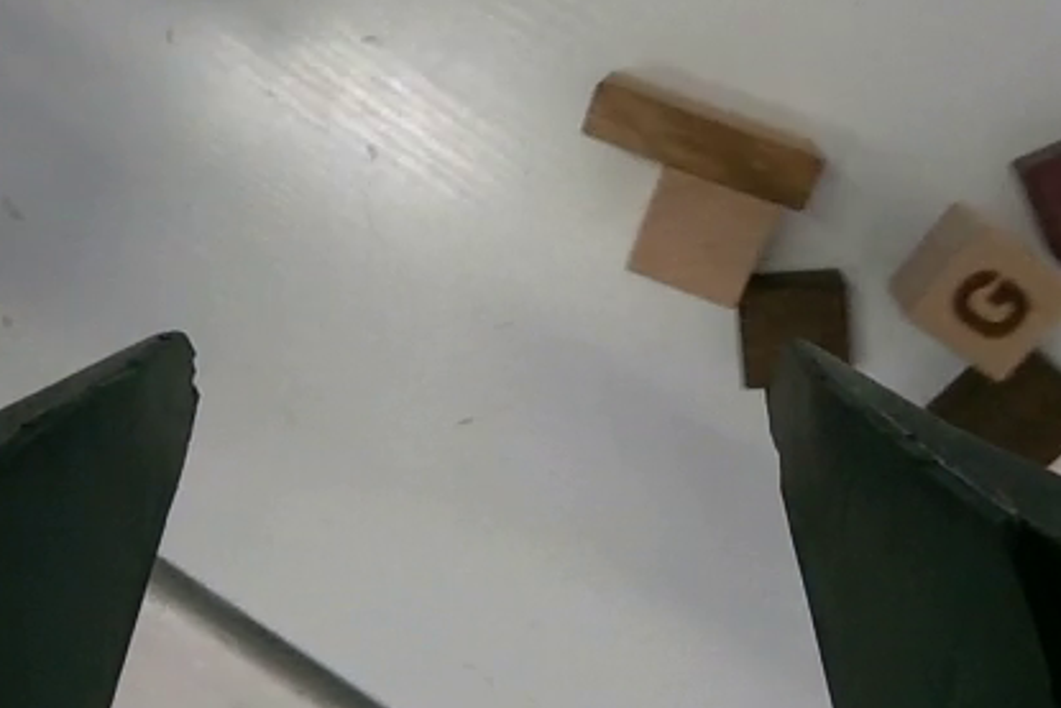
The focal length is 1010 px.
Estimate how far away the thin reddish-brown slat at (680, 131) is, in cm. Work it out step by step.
Physical span: about 5.9 cm
Opposite edges: (590, 98), (816, 181)
Span in the image = sqrt((816 - 590)^2 + (181 - 98)^2) = 241 px
Depth = focal length * physical span / span in the image = 1010 * 5.9 / 241 = 24.7 cm
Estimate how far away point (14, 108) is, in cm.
31.9
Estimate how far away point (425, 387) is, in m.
0.314
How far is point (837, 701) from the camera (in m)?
0.116
